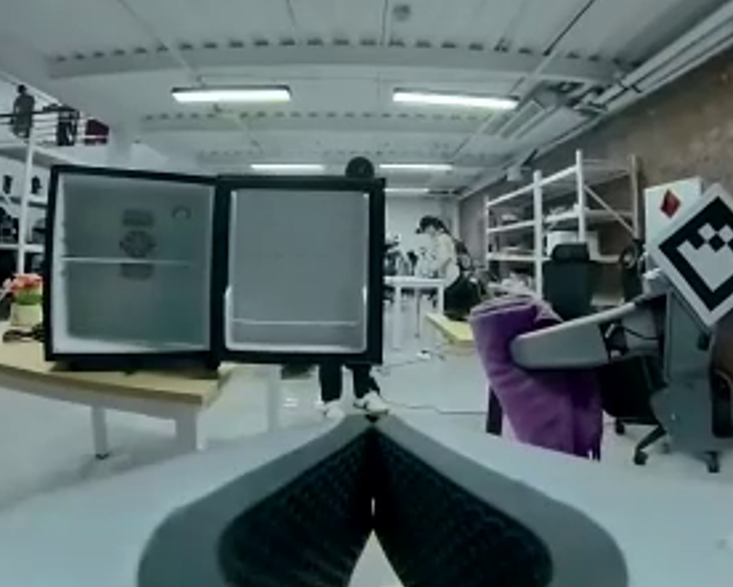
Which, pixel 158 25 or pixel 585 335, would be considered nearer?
pixel 585 335

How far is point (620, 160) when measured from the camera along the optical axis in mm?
3361

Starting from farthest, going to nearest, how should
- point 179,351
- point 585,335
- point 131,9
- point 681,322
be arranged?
point 131,9 > point 179,351 > point 585,335 > point 681,322

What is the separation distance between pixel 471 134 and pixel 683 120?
2243 mm

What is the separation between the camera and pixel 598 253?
3554 millimetres

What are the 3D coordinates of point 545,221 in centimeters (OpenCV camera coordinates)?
(185.6, -70.5, 389.6)

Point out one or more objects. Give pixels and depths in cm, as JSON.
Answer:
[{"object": "small fridge", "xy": [139, 264], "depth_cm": 98.7}]

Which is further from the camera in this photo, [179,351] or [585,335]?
[179,351]

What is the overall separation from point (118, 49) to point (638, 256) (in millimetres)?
4246

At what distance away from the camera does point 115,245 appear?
97.2 cm

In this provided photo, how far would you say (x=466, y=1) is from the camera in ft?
7.480

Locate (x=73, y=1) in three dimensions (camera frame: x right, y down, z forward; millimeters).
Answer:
(-2148, -2010, 2031)

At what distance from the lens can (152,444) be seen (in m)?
1.930

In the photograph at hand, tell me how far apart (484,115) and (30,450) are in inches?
187.84

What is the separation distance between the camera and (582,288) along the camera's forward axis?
294.9 centimetres

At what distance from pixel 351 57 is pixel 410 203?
1937mm

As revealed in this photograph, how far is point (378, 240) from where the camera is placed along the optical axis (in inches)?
36.10

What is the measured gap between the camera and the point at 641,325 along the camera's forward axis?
0.748ft
